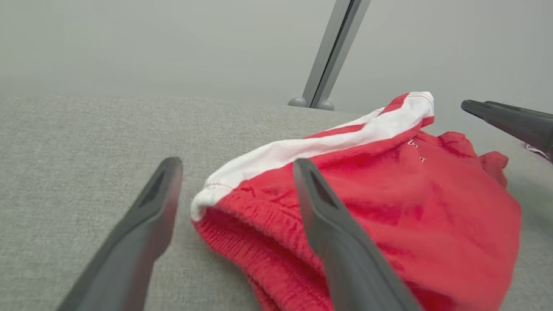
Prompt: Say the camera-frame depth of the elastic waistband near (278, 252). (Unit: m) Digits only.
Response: 0.144

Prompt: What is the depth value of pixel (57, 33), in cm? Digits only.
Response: 50.1

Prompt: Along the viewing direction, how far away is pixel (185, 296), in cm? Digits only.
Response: 14.6

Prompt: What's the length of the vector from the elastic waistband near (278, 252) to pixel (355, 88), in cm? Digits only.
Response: 62.1

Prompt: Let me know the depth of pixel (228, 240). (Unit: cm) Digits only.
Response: 15.3

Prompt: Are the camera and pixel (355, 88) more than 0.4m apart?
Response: yes

